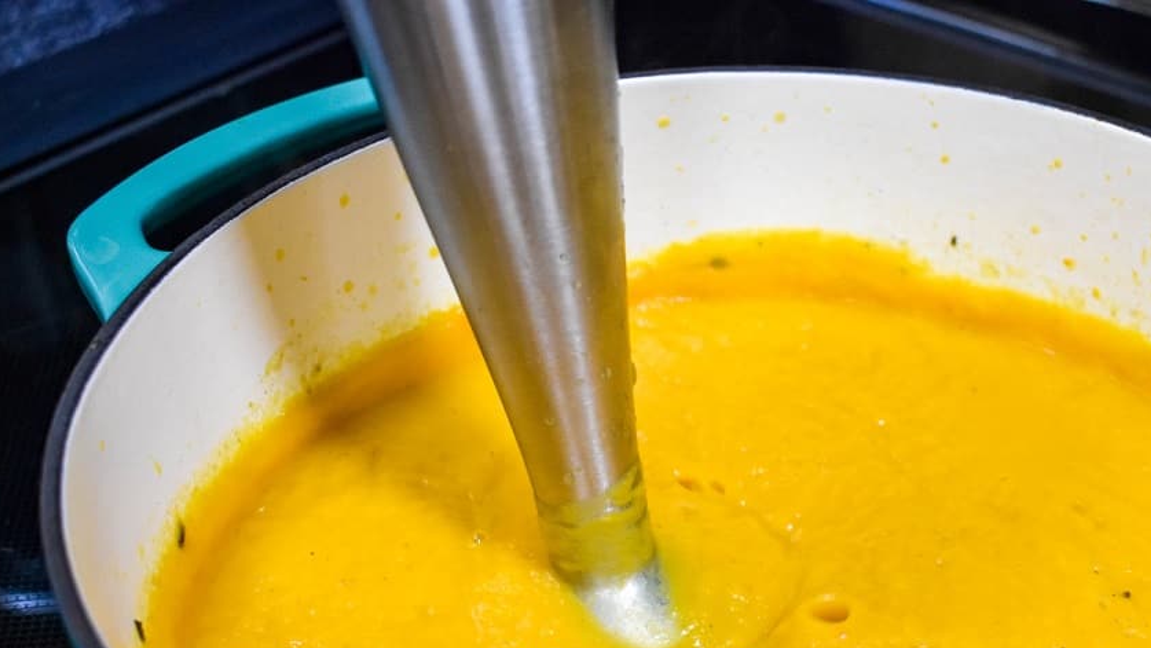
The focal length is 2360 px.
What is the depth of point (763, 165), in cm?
62.5
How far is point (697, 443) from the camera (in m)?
0.60
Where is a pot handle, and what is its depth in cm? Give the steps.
Location: (198, 176)
Endpoints: (73, 266), (366, 81)
Size in the image = sqrt((366 - 73)**2 + (266 - 81)**2) = 347 px
Real size ~ 8.0 cm
Distance from the camera = focal length * real size / size in the image = 2360 * 8.0 / 347 = 54.4 cm
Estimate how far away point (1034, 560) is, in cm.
55.3
